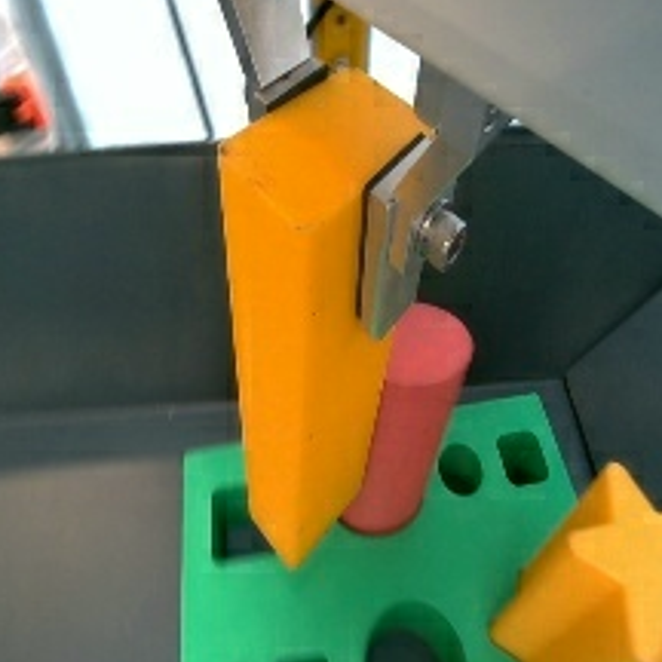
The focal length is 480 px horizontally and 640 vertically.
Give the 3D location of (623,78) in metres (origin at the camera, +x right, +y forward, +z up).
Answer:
(0.037, 0.063, 0.024)

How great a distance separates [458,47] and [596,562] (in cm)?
14.8

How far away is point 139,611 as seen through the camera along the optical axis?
0.294m

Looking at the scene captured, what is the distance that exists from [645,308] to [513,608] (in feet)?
0.697

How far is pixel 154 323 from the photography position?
0.328m

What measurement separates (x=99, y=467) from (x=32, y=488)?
47 mm

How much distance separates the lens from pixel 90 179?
281 mm

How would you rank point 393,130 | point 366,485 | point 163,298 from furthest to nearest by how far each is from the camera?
point 163,298
point 366,485
point 393,130

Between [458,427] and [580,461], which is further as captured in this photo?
[580,461]

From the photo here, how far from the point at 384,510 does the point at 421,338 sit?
0.082 metres

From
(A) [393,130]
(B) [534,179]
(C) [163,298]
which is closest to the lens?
(A) [393,130]

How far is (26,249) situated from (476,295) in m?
0.300

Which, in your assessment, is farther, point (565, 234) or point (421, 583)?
point (565, 234)

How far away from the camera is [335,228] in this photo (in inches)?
4.61

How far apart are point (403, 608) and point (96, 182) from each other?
0.256 m

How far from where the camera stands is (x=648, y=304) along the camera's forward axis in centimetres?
34.0

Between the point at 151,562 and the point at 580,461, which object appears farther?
the point at 580,461

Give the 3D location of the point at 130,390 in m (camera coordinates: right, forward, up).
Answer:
(-0.151, 0.353, -0.034)

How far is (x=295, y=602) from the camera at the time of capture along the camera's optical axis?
0.829 ft

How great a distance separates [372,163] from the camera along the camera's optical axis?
123 millimetres

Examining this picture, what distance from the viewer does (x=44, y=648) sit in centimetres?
28.2

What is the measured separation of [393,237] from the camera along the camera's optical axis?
12.1cm

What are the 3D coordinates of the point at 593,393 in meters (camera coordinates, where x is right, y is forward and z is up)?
(0.194, 0.357, -0.035)
